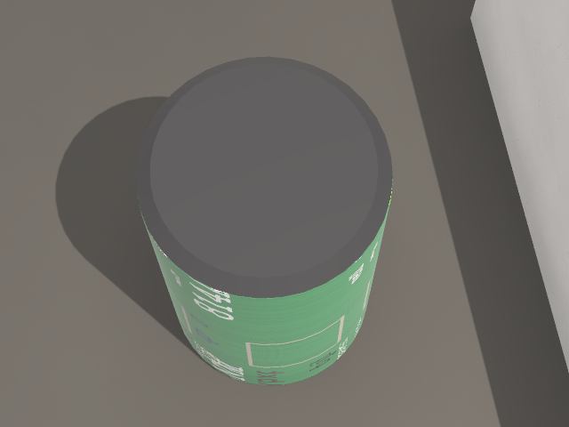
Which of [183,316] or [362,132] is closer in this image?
[362,132]

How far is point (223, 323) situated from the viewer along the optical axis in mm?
347

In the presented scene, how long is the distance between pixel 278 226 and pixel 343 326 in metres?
0.074

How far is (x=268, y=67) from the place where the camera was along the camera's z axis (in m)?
0.328

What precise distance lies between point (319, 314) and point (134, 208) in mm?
124

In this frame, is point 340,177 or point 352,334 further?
point 352,334

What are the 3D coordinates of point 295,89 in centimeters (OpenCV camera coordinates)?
(0.3, -3.2, 32.6)

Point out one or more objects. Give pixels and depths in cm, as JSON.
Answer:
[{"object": "can", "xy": [266, 214], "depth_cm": 31.5}]

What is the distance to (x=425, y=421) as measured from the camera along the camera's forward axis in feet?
1.379

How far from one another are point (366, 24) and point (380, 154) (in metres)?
0.157

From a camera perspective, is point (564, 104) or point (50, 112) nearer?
point (564, 104)

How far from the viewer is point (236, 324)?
34.3 centimetres

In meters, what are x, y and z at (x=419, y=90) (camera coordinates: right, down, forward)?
(0.049, -0.045, 0.459)

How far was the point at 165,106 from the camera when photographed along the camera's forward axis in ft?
1.075

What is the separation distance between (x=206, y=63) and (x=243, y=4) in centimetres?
2.8

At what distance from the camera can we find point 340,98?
12.81 inches

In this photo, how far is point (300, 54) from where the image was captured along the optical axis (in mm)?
464

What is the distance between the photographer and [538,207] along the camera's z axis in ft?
1.390
